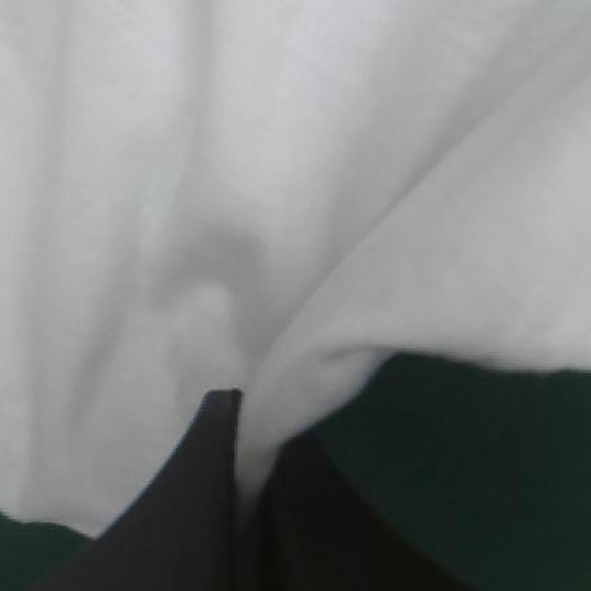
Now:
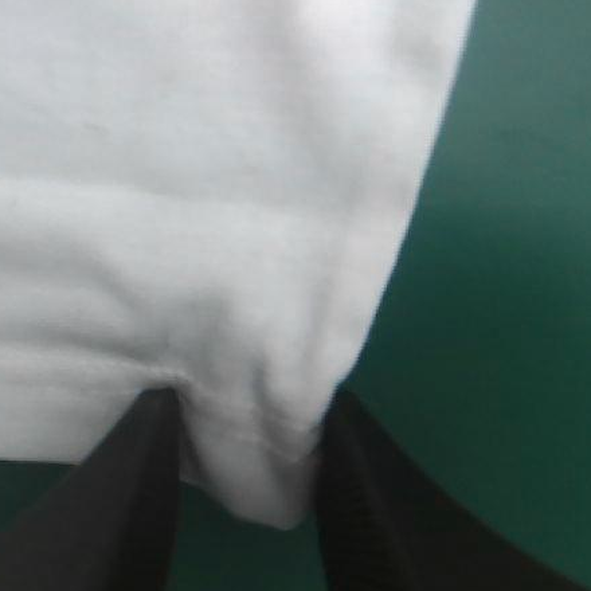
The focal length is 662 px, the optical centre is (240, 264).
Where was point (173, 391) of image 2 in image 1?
on the gripper
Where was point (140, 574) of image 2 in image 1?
on the gripper
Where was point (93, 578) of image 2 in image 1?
on the gripper
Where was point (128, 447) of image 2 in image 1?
on the gripper
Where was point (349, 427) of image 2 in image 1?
on the gripper
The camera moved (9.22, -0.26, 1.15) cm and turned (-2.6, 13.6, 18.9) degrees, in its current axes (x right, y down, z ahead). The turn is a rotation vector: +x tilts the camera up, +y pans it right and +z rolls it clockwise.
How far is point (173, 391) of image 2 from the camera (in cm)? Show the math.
Match in image 1: it moves with the camera, so can't triangulate
Depth ≈ 11.8 cm
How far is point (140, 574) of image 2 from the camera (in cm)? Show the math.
Match in image 1: it moves with the camera, so can't triangulate
Depth ≈ 8.8 cm
